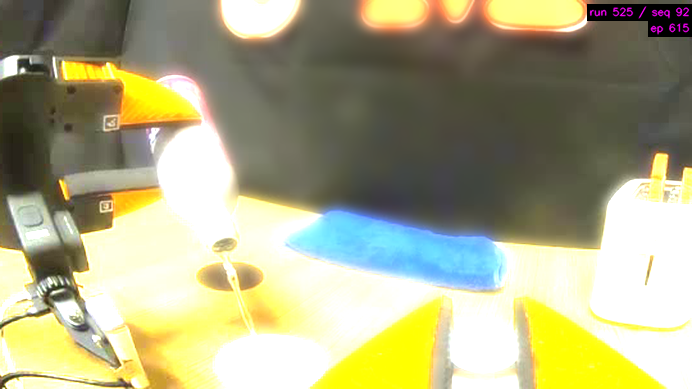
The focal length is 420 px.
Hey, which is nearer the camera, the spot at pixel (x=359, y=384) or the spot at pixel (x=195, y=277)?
spot at pixel (x=359, y=384)

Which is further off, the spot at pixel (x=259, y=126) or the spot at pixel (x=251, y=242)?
spot at pixel (x=259, y=126)

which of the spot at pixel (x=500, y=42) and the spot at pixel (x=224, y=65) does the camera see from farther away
spot at pixel (x=224, y=65)

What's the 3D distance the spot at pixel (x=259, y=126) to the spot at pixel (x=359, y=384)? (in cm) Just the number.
78.5

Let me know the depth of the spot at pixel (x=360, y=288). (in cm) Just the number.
53.1

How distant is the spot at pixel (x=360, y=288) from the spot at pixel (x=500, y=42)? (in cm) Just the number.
43.3

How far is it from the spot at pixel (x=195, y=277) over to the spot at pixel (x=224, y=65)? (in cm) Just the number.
54.0

